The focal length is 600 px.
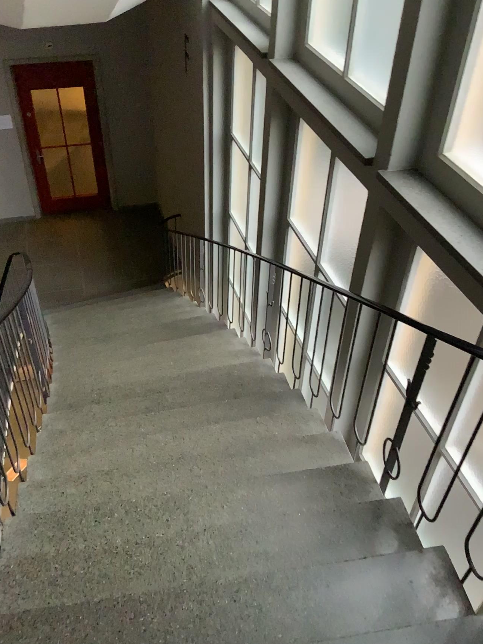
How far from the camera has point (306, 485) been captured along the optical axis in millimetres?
2677

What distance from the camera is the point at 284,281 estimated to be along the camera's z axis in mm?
4236

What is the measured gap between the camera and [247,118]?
4760 millimetres

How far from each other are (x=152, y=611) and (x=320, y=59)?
125 inches

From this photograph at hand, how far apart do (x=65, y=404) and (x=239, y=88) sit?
113 inches

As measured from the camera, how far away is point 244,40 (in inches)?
178

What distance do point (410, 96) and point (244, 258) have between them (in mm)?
2429

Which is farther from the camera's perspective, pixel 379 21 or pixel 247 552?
pixel 379 21

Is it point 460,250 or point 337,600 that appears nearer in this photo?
point 337,600

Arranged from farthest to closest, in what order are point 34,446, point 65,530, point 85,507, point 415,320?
1. point 34,446
2. point 415,320
3. point 85,507
4. point 65,530

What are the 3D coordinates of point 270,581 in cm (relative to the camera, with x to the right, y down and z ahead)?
(10, 87, 202)

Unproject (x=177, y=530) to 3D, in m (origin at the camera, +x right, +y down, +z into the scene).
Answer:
(-0.25, 0.82, 2.36)

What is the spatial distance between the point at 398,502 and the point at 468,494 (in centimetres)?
31

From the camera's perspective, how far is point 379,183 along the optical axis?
2.80 metres

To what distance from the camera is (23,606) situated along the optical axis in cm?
197

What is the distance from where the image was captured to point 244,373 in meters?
4.30

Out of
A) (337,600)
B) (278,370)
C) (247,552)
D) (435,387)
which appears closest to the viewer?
(337,600)

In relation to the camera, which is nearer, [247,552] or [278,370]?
[247,552]

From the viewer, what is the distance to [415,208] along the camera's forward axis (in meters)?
2.54

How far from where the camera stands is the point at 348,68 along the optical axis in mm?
3342

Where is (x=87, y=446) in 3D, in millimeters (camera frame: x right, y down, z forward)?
(-835, 677, 3258)

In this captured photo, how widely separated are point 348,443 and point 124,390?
1.70m

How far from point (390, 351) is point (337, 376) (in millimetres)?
357
